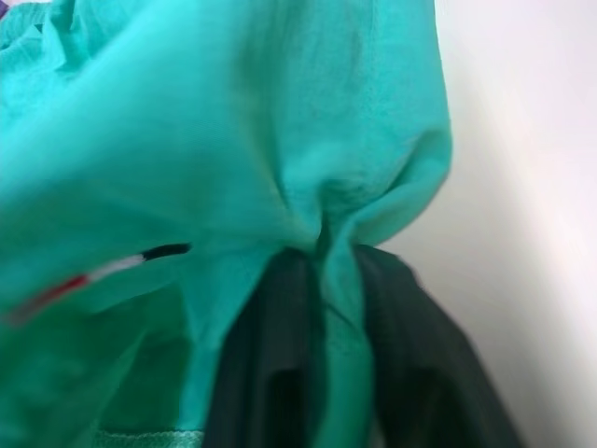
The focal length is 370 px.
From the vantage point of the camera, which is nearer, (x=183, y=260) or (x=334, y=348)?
(x=334, y=348)

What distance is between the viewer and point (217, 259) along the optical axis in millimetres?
98

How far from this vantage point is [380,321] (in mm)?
67

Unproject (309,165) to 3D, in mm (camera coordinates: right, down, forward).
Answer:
(2, -14, 86)

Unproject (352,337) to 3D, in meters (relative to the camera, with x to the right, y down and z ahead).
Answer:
(0.010, 0.022, 0.072)

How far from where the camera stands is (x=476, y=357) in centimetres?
6.4

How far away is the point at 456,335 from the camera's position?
2.57 inches

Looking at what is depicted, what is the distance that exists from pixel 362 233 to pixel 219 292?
41 mm

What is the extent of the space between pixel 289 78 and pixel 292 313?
0.057 meters

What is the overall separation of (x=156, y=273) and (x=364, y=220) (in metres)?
0.059

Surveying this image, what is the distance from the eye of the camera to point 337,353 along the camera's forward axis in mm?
70

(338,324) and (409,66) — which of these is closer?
(338,324)

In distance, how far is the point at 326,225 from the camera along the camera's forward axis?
89mm

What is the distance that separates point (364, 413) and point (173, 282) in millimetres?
64

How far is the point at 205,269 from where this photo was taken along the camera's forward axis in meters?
0.101

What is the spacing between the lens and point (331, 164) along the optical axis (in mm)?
88

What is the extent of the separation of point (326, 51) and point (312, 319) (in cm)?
6.9

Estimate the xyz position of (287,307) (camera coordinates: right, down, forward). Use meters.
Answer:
(-0.002, 0.015, 0.068)

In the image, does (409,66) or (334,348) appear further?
(409,66)

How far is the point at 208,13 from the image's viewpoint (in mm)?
70
